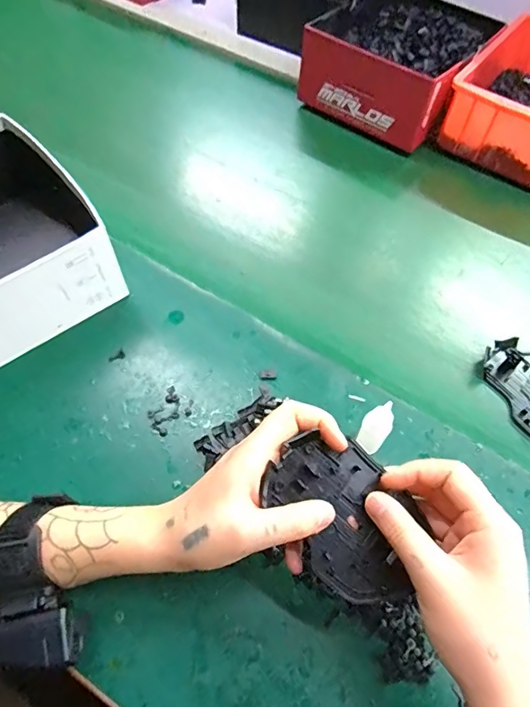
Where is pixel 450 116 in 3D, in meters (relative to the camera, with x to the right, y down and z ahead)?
(0.232, -0.296, 0.576)

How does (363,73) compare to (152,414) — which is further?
(363,73)

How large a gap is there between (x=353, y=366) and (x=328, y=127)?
15.35 inches

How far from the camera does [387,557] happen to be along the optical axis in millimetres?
277

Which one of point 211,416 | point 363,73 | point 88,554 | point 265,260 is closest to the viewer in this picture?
point 88,554

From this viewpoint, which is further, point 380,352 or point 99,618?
point 380,352

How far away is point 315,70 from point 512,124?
25.7 cm

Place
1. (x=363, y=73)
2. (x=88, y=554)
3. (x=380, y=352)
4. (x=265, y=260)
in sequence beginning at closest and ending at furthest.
(x=88, y=554) → (x=380, y=352) → (x=265, y=260) → (x=363, y=73)

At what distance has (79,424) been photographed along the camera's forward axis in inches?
15.12

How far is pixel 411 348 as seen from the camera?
43.5 cm

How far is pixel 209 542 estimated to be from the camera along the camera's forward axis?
26.2 centimetres

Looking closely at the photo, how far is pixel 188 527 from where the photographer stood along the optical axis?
10.63 inches

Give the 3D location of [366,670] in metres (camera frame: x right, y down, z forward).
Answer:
(0.067, 0.211, 0.295)

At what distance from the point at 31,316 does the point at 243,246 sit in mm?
229

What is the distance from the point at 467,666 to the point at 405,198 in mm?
495

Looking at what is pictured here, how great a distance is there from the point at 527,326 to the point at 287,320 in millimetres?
248

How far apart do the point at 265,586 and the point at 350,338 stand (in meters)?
0.232

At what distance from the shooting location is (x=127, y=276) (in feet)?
1.535

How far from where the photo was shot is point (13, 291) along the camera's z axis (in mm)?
363

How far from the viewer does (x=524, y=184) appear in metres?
0.574

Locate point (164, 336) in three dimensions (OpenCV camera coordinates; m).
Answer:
(-0.094, -0.015, 0.433)

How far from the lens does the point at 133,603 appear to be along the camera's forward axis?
316 mm
